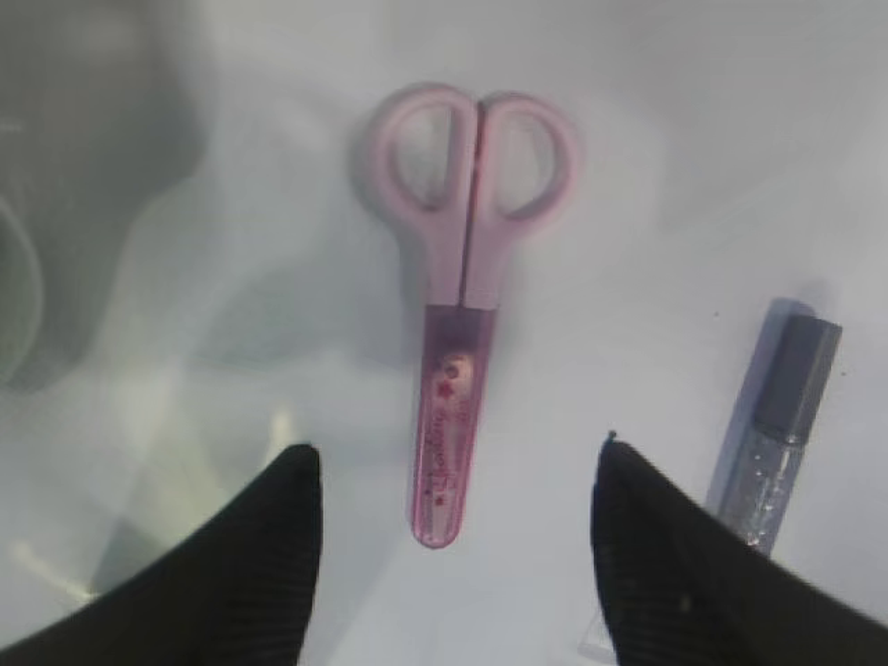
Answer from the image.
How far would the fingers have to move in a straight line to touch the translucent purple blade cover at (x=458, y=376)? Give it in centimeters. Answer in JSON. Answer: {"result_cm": 6.5}
